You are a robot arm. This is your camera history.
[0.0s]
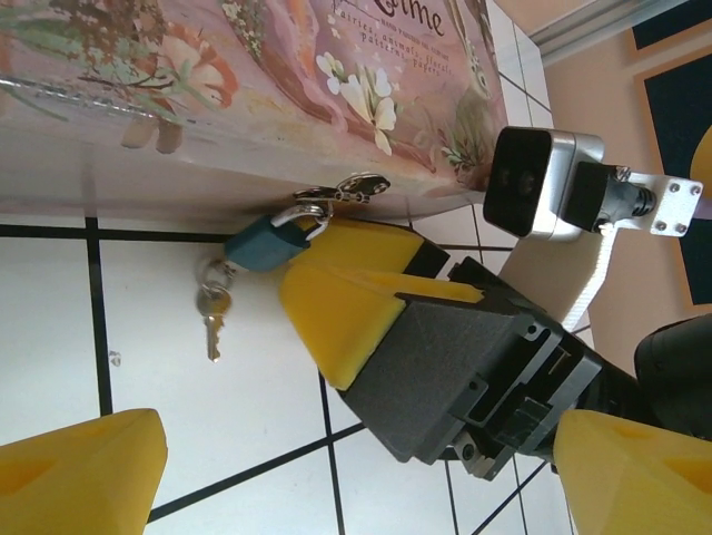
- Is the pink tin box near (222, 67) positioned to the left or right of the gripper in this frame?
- left
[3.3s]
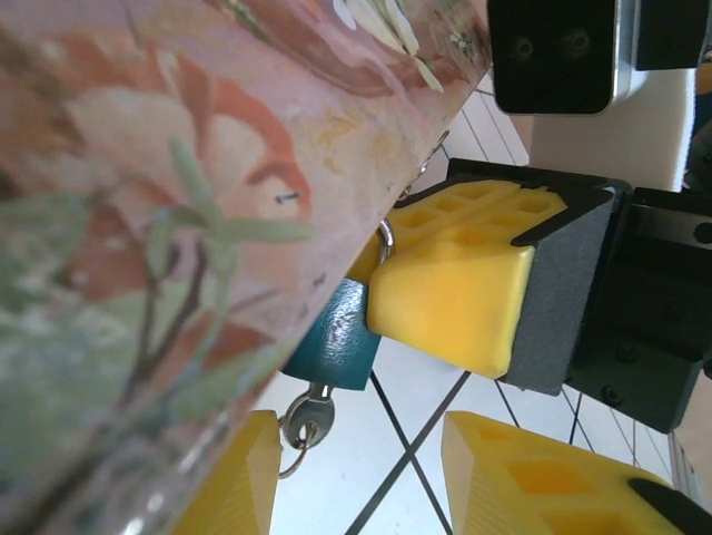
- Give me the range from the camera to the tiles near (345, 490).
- 14.5cm
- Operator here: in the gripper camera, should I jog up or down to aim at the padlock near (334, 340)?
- up
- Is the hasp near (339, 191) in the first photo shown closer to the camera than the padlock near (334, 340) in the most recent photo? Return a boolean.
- false
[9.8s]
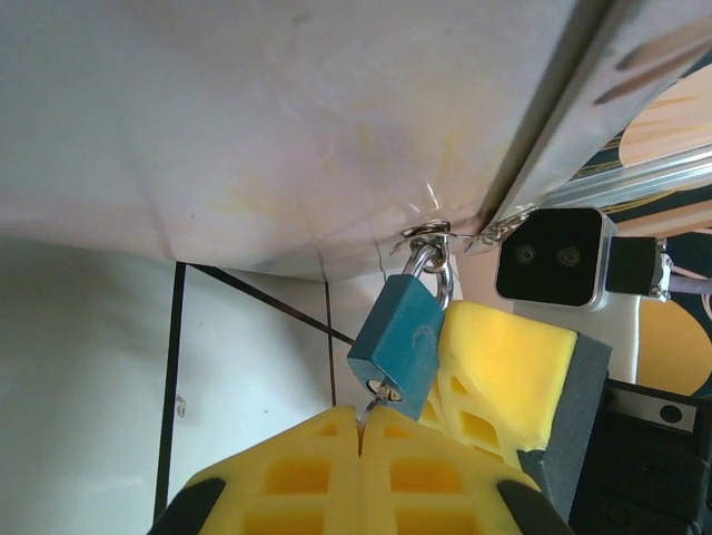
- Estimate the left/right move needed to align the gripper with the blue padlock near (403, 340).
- 0.9cm to the right
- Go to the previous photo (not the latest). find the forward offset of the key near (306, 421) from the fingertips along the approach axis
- 0.8cm
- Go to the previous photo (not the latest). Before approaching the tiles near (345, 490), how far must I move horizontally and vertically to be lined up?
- 0.4cm to the left / 5.8cm down
